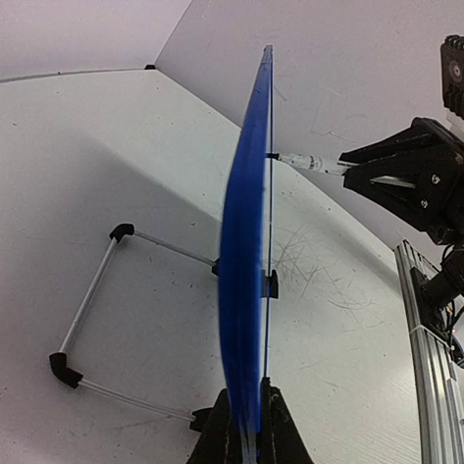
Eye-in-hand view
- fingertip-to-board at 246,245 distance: 69 millimeters.
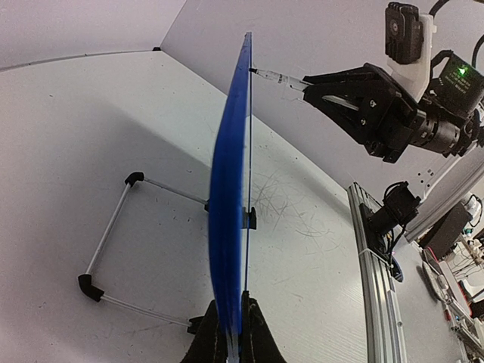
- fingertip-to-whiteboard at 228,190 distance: 64 millimeters.
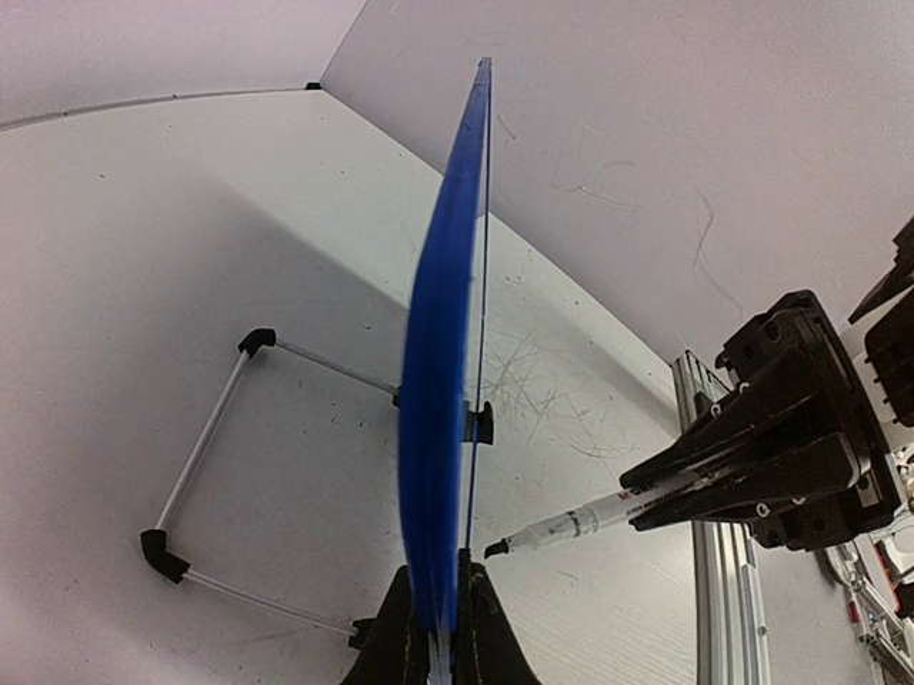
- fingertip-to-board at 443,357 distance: 64 millimeters.
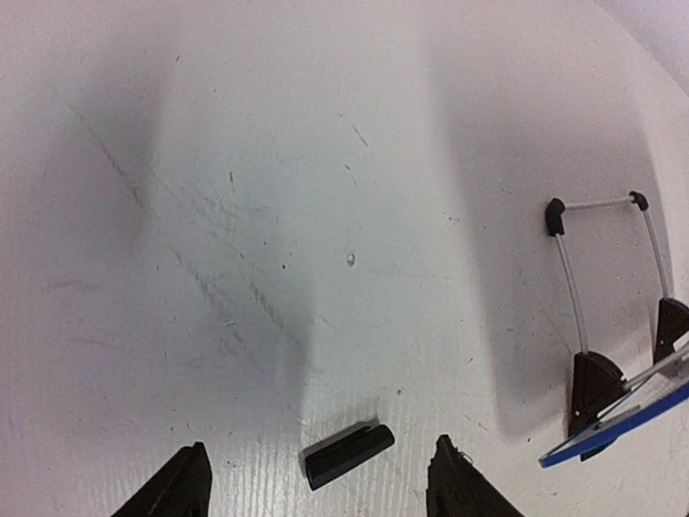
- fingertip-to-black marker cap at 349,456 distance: 65 millimeters.
